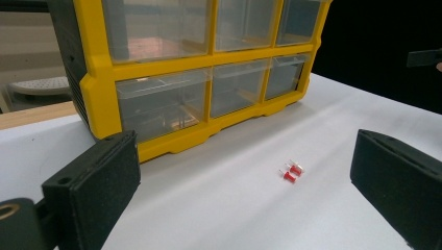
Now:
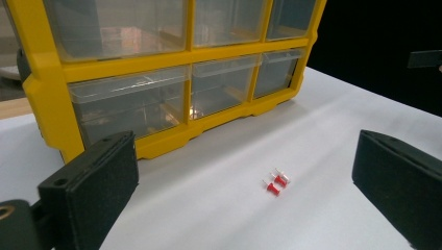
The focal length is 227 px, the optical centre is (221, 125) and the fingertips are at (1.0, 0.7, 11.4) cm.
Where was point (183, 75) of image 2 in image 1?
[206, 76]
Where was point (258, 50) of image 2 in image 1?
[268, 55]
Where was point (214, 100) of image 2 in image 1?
[228, 102]
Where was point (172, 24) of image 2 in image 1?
[193, 33]
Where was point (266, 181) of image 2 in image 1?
[283, 170]
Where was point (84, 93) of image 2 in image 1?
[127, 90]
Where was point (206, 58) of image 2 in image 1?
[225, 62]
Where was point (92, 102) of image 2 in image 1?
[133, 98]
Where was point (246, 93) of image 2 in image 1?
[258, 95]
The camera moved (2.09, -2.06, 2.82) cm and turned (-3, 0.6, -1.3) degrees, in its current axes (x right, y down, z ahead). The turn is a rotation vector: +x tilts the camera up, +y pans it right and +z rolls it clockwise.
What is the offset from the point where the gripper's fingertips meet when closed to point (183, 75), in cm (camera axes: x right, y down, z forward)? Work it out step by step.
Same point in image 1: (206, 76)
Lens distortion: small
With the camera's turn undone = (206, 76) rotated by (3, -0.6, 1.3) degrees = (205, 63)
Shift in x = 205 - 183 = 22 px
Pixels from centre = 205 - 221 = -16 px
Depth = (focal length * move right - pixels from centre * move ahead) / shift = (227 * 2.09 - (-16) * 2.82) / 22 = (474.43 - (-45.12)) / 22 = 519.55 / 22 = 23.6 cm
Right of the camera = (x - centre x) * depth / focal length = (183 - 221) * 23.6 / 227 = -4.0 cm
Down from the camera = (y - centre y) * depth / focal length = (75 - 125) * 23.6 / 227 = -5.2 cm
Offset = (right, down, depth) - fingertips = (-4.0, -5.2, 23.6) - (1.0, 0.7, 11.4) = (-5.0, -5.9, 12.2) cm
Between the fingers? no
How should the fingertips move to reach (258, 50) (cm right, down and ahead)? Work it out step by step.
Same point in image 1: (268, 55)
Lens distortion: small, but there's too little parallax to triangulate reliably
Depth ≈ 31.0 cm
Right of the camera = (x - centre x) * depth / focal length = (258 - 221) * 31.0 / 227 = 5.1 cm
Down from the camera = (y - centre y) * depth / focal length = (50 - 125) * 31.0 / 227 = -10.2 cm
Offset = (right, down, depth) - fingertips = (5.1, -10.2, 31.0) - (1.0, 0.7, 11.4) = (4.1, -10.9, 19.6) cm
Between the fingers? no
